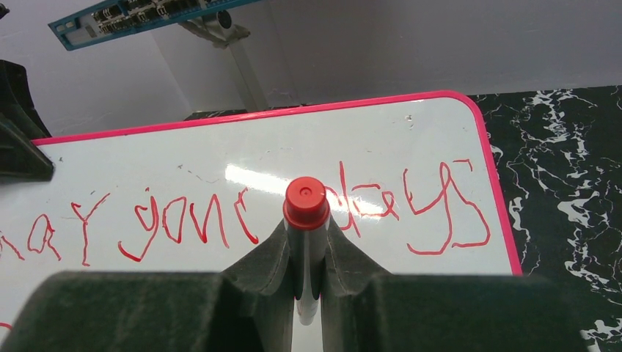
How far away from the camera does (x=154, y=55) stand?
863 millimetres

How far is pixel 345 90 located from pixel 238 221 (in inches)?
21.00

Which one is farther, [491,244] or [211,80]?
[211,80]

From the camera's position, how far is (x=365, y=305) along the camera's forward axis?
4.2 centimetres

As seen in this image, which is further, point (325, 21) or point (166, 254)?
point (325, 21)

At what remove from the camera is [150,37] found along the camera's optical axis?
849 millimetres

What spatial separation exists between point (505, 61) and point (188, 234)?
0.567 m

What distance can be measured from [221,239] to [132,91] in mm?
767

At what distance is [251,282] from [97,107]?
86.9cm

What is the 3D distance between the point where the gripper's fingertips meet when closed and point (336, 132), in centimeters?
11.1

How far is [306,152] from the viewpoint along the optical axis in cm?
24.1

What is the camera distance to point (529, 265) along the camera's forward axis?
30.1cm

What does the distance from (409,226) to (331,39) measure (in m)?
0.522

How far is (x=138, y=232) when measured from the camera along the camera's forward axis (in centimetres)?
23.9

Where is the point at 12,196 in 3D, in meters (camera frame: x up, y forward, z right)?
(-0.014, 0.261, -0.248)

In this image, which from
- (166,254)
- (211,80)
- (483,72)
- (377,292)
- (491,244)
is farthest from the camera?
(211,80)

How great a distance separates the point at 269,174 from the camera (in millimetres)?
240

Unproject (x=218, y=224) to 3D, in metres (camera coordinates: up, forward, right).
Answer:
(-0.033, 0.233, -0.069)

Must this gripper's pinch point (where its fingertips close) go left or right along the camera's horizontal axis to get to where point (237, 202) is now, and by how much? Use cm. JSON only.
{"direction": "left", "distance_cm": 4.7}

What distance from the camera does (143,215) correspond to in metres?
0.243

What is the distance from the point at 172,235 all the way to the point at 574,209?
395mm

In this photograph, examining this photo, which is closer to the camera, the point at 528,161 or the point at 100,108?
the point at 528,161

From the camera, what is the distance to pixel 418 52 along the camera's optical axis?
58.2cm

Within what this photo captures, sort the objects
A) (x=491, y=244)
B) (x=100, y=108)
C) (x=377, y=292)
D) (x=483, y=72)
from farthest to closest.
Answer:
(x=100, y=108) → (x=483, y=72) → (x=491, y=244) → (x=377, y=292)

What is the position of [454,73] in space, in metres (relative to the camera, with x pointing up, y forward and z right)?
(0.194, 0.580, 0.262)

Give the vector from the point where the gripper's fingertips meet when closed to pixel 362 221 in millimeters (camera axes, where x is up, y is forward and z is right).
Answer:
(-12, 72, 43)

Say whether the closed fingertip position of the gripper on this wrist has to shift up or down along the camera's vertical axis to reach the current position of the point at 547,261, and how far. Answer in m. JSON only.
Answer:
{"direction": "down", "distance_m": 0.061}
